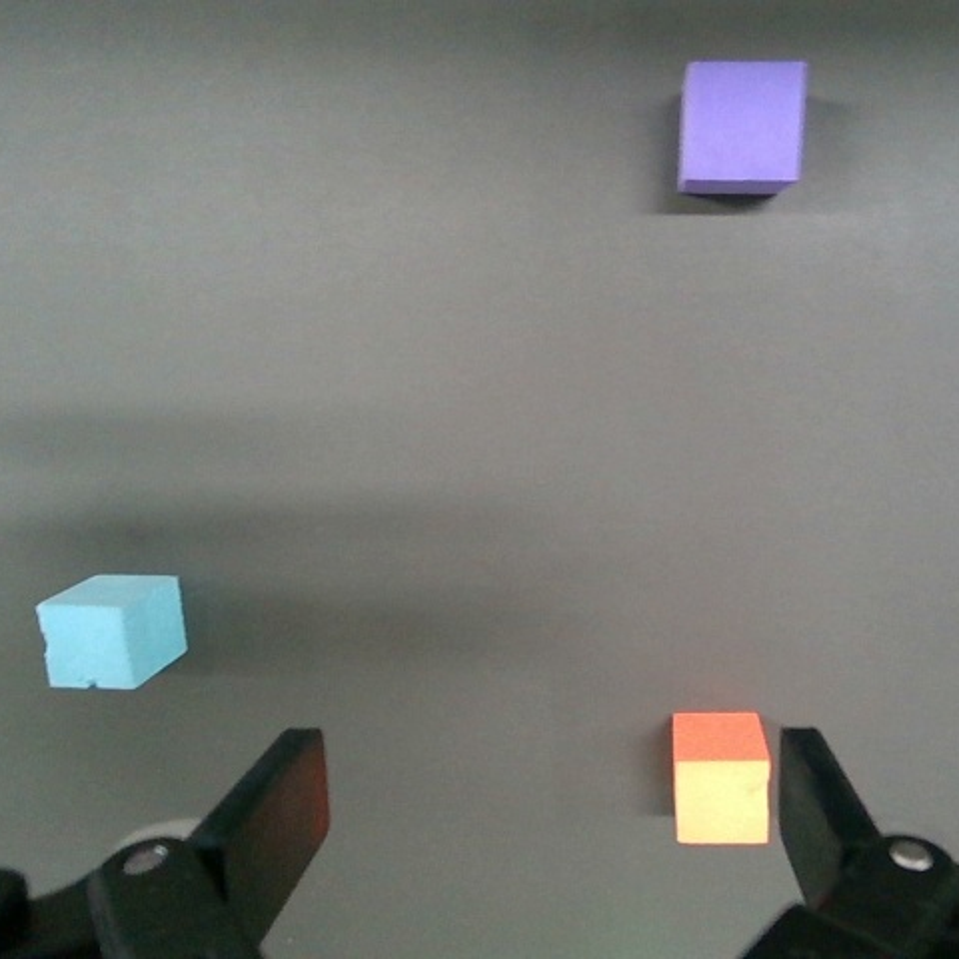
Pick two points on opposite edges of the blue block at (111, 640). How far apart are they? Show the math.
Physical size ≈ 8.0 cm
Edges: (111, 576), (111, 688)
Size in pixels = 688 − 576 = 112 px
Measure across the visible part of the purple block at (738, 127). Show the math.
Physical size ≈ 6.4 cm
Edges: (681, 126), (801, 129)
Size in pixels = √((801 − 681)² + (129 − 126)²) = 120 px
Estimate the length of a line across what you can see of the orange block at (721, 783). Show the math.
Physical size ≈ 8.4 cm
Edges: (721, 714), (721, 844)
Size in pixels = 844 − 714 = 130 px
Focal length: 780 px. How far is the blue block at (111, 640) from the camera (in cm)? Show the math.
Distance = focal length × physical size / size in pixels = 780 × 8.0 / 112 = 55.7 cm
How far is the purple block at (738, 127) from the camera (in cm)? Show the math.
Distance = focal length × physical size / size in pixels = 780 × 6.4 / 120 = 41.6 cm
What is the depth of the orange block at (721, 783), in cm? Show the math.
Distance = focal length × physical size / size in pixels = 780 × 8.4 / 130 = 50.4 cm
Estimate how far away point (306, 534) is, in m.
0.54
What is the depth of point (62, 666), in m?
0.52
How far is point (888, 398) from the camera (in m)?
0.50
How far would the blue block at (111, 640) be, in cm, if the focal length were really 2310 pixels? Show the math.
Distance = focal length × physical size / size in pixels = 2310 × 8.0 / 112 = 165.0 cm
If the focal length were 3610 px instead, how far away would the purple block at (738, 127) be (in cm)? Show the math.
Distance = focal length × physical size / size in pixels = 3610 × 6.4 / 120 = 192.5 cm
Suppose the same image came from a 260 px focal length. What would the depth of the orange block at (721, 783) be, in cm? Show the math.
Distance = focal length × physical size / size in pixels = 260 × 8.4 / 130 = 16.8 cm
